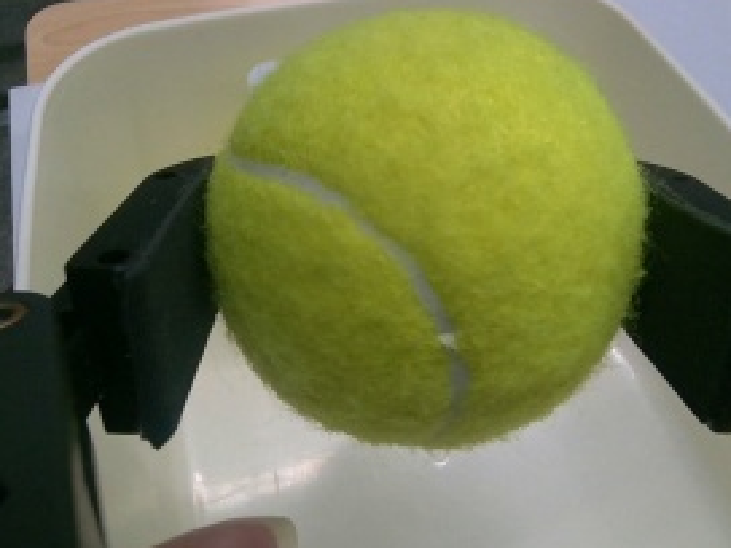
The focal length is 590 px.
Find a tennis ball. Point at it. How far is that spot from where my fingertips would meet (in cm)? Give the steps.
Where the fingertips would meet: pixel (401, 224), depth ≈ 10.8 cm
Tennis ball: pixel (425, 197), depth ≈ 7.4 cm
Ahead = object depth − fingertip depth = 7.4 − 10.8 = -3.4 cm
Right of the fingertips ≈ 0.2 cm
Down from the fingertips ≈ -0.2 cm
Total distance = √(ahead² + right² + down²) = √((-3.4)² + 0.2² + (-0.2)²) = 3.4 cm
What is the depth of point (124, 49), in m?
0.188
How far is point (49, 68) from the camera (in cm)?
34.1
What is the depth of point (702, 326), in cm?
8.6
